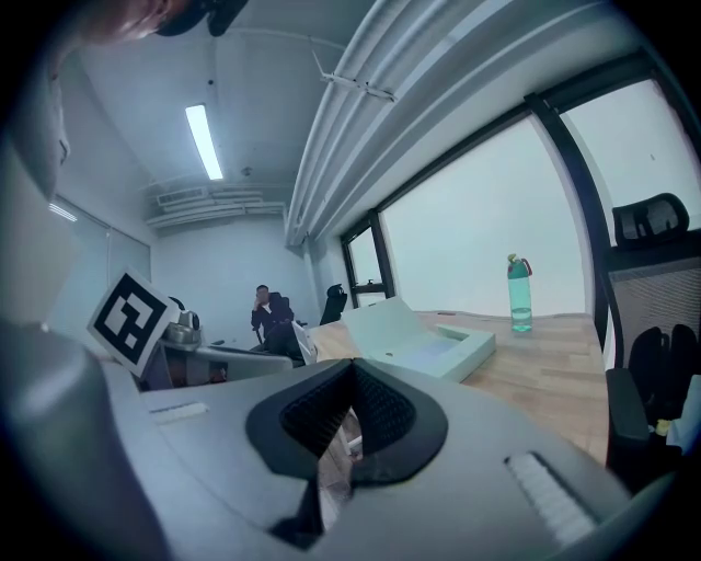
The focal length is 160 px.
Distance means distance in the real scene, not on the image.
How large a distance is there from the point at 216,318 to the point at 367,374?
3.433 m

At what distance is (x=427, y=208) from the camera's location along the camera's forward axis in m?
1.216

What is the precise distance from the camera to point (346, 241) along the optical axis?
247.5 cm

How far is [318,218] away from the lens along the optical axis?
2.211 meters

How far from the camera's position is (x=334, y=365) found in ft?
0.316

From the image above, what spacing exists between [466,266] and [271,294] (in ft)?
8.005

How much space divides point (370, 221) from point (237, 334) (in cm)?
292.6

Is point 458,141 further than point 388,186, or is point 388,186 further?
point 388,186

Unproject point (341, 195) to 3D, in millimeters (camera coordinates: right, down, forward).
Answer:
(-143, -901, 1751)

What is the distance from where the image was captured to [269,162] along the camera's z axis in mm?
2298

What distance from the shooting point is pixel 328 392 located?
0.255 feet

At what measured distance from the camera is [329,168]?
1234 millimetres

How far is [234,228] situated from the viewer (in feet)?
8.916

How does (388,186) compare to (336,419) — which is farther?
(388,186)

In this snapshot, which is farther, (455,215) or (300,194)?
(300,194)

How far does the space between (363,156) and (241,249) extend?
2.734m

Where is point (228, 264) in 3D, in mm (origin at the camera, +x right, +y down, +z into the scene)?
(-2302, -196, 2596)

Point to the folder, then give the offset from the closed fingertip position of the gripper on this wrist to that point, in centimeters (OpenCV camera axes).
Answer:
(422, 341), offset (27.0, 20.1, 47.7)
